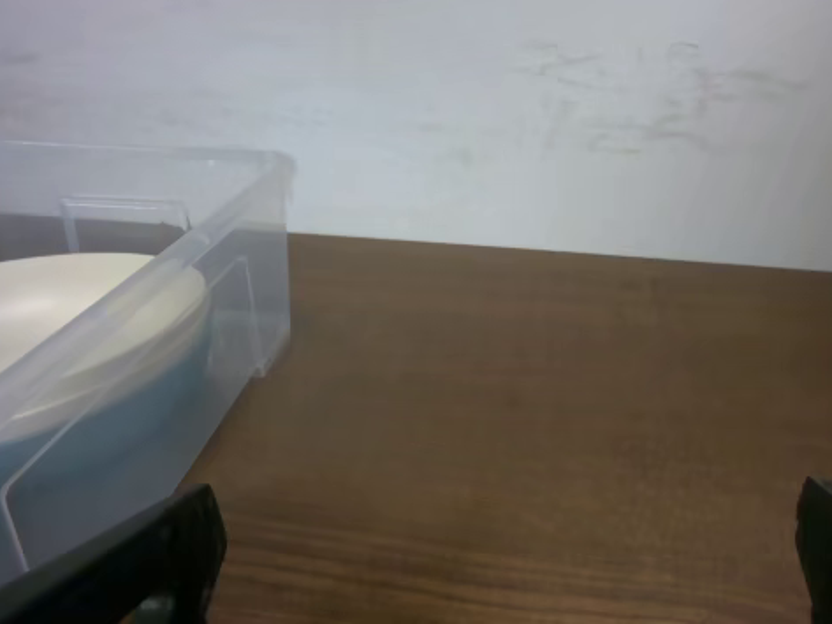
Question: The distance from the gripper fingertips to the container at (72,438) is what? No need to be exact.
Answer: 209 millimetres

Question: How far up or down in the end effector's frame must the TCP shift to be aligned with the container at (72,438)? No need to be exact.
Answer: 68 millimetres down

